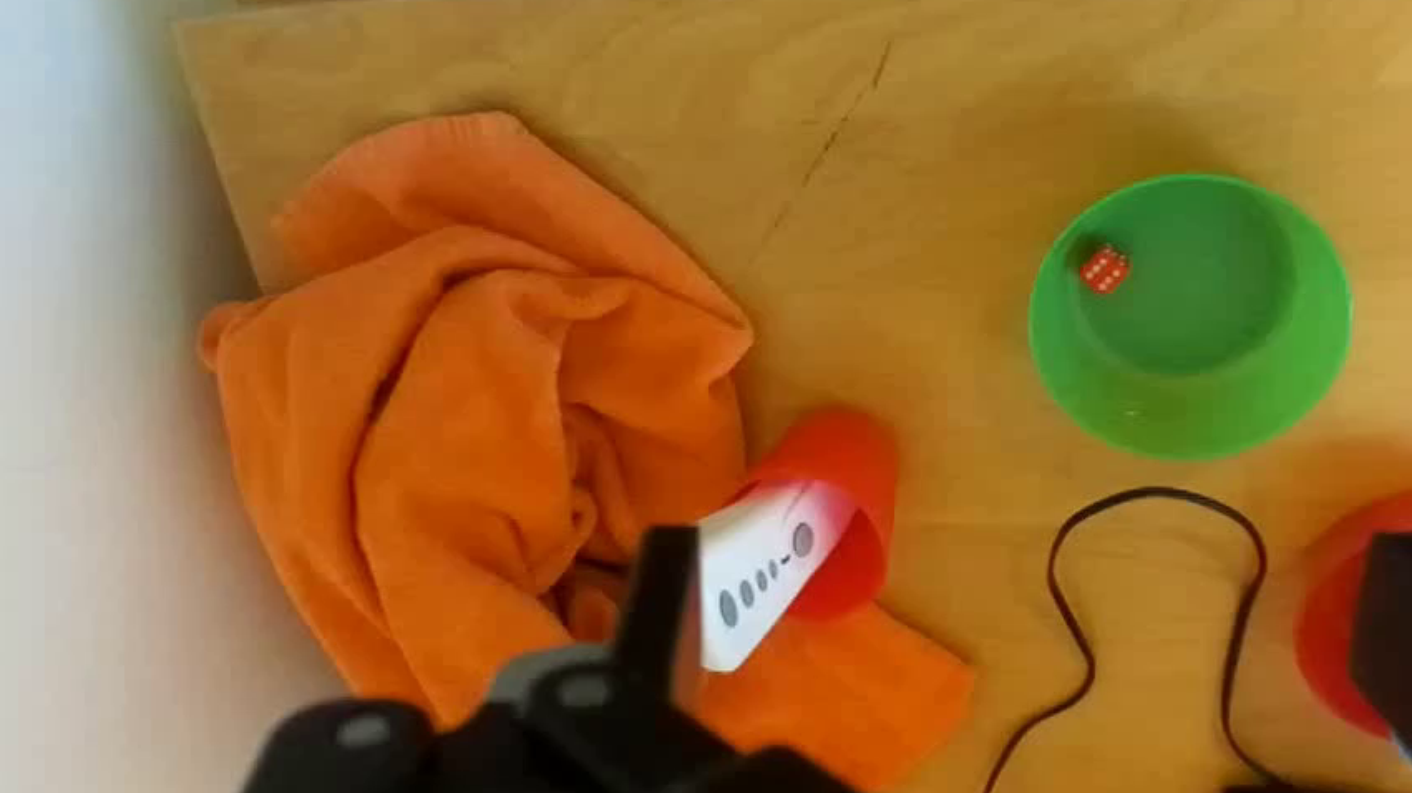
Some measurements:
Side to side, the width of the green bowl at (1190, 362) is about 12cm.
